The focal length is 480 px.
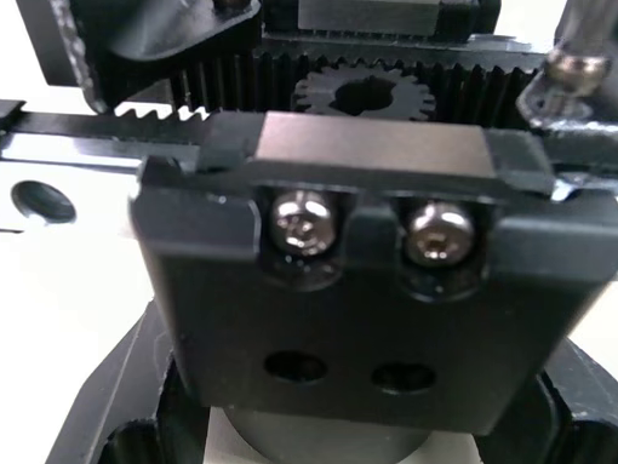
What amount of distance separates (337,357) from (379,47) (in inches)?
1.67

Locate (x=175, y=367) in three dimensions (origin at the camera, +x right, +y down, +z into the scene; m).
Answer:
(-0.018, 0.018, 0.063)

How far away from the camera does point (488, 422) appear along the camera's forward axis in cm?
5.0

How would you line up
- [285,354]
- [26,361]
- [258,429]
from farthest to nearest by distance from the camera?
[26,361], [258,429], [285,354]

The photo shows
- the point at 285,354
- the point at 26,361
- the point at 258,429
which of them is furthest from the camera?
the point at 26,361

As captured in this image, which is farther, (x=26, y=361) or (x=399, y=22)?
(x=26, y=361)

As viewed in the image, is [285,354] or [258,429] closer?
[285,354]

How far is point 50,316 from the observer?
103 mm

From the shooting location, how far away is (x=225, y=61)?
0.200ft

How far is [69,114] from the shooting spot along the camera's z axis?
5.3 centimetres

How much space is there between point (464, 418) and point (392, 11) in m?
0.052

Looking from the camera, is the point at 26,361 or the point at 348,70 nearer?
the point at 348,70

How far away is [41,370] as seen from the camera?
0.093 meters

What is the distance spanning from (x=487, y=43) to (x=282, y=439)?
0.063 meters

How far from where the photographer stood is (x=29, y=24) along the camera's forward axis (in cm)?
4.6

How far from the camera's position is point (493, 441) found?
0.234 feet

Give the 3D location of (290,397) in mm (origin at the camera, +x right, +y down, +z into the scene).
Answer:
(-2, 17, 49)

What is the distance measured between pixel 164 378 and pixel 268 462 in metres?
0.035

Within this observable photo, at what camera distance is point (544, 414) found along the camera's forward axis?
61 mm

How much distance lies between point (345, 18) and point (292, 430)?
0.058 metres

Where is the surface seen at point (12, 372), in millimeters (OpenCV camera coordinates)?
(-61, 29, 93)

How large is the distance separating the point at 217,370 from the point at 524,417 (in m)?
0.044

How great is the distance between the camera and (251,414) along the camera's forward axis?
70 millimetres
